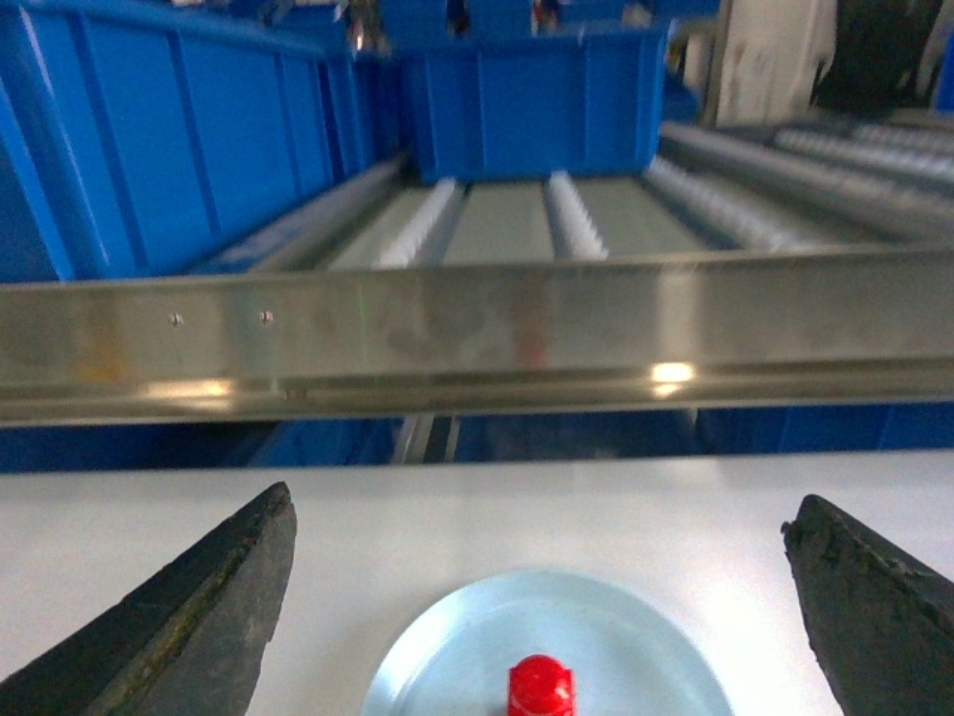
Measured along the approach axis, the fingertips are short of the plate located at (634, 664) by 5 inches.
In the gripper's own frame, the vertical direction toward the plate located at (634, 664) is down.
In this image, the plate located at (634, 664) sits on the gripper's right.
